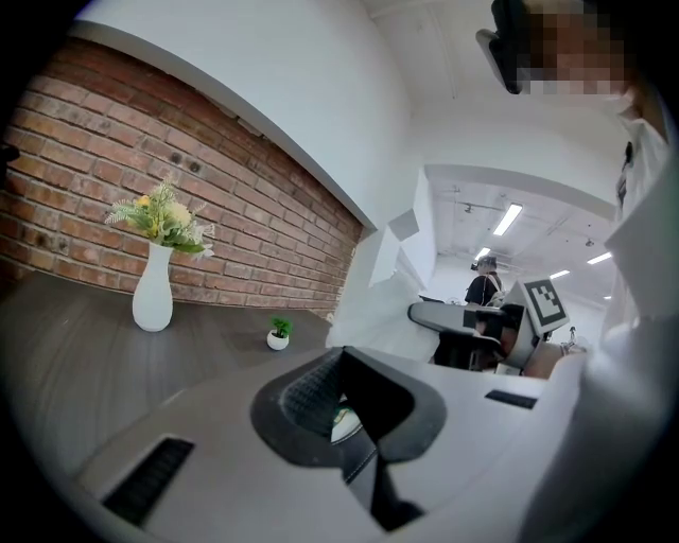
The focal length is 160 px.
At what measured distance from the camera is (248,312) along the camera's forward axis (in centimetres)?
57.9

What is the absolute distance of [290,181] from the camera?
639mm

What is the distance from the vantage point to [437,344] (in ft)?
0.54

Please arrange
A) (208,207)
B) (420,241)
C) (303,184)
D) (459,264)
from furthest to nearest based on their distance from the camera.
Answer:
1. (459,264)
2. (420,241)
3. (303,184)
4. (208,207)

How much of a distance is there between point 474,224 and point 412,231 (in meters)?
3.04

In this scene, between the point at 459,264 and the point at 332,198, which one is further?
the point at 459,264

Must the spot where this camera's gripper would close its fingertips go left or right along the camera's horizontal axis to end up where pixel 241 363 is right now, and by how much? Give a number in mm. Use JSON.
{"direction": "left", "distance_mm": 231}

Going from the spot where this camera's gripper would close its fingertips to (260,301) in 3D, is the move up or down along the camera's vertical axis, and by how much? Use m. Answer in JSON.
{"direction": "down", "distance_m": 0.081}

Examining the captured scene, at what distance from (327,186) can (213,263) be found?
613 mm

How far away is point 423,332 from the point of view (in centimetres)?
16.5

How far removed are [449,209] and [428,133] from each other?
7.560 ft

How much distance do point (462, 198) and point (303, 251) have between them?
322.7 centimetres

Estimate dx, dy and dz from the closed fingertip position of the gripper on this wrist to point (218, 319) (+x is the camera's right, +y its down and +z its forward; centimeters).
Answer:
(-39.5, 9.9, 31.5)

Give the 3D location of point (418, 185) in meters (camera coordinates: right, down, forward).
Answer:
(0.595, -0.660, 1.048)

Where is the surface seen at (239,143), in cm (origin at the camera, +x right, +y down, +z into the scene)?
(-35.9, -46.0, 42.2)

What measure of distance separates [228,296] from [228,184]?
0.42 m

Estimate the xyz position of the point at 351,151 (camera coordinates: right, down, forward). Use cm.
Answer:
(6.1, -62.1, 70.2)

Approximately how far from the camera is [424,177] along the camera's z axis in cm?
118.3

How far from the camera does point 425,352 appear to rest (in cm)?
15.7

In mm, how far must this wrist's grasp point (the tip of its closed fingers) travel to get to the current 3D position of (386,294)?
86

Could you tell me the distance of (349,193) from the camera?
783 mm

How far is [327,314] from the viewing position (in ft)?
3.67

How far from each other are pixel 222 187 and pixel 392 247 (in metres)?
1.19

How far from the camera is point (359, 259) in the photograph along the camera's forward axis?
118.1 centimetres

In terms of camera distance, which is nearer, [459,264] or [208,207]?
[208,207]

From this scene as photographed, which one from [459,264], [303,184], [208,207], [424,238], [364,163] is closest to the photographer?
[208,207]
